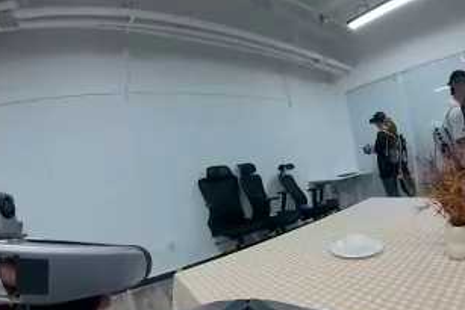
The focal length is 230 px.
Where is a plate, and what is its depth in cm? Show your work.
Location: (358, 245)
Edges: (330, 246), (382, 246)
Apparent size = 382 - 330 = 52 px
True size: about 15.2 cm
Distance = focal length * true size / apparent size = 230 * 15.2 / 52 = 67.2 cm
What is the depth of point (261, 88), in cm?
325.7
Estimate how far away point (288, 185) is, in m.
3.121
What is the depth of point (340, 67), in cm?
363.8
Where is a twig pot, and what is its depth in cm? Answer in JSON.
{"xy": [464, 194], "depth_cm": 36.2}
